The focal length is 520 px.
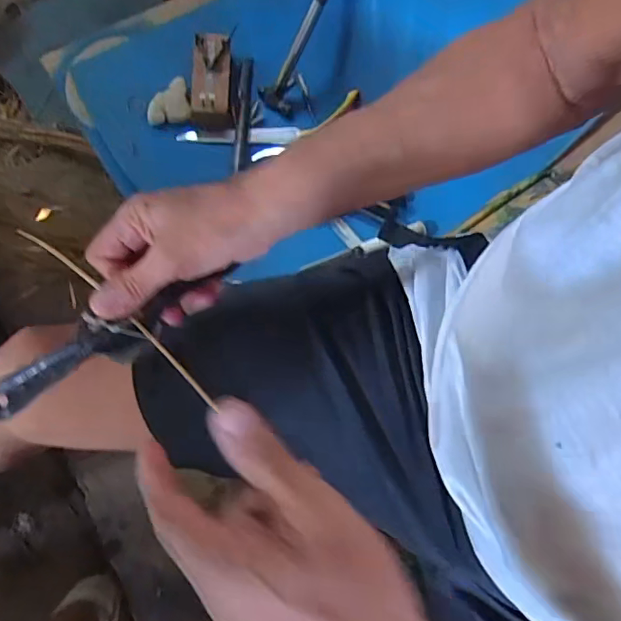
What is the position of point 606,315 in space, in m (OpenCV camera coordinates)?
(0.120, 0.002, 0.231)

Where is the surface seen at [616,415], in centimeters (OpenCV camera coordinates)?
(11.8, 4.1, 22.0)

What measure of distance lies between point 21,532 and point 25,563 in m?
0.044

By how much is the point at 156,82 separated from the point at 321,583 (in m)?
0.748

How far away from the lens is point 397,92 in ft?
1.188

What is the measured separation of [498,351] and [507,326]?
0.047 feet

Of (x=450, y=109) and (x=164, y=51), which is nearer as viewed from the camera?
(x=450, y=109)

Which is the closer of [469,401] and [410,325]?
[469,401]

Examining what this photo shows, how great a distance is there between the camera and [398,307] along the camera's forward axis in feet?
1.407

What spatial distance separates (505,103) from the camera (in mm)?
347

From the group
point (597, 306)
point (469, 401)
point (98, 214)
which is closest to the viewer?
point (597, 306)

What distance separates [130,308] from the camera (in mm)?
335

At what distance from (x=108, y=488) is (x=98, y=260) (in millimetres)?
562

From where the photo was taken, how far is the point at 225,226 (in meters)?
0.325

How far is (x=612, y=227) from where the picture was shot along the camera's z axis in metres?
0.232

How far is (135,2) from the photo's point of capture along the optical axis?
1054mm

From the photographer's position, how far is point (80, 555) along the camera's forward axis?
2.453 feet

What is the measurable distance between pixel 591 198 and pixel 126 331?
0.270 m

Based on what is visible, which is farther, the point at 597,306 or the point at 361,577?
the point at 597,306

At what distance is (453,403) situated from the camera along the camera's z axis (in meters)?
0.340

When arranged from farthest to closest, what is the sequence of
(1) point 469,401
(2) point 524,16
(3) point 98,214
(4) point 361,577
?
1. (3) point 98,214
2. (2) point 524,16
3. (1) point 469,401
4. (4) point 361,577

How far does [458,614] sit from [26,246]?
0.794 meters

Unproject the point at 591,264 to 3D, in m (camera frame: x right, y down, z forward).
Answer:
(0.120, -0.020, 0.244)
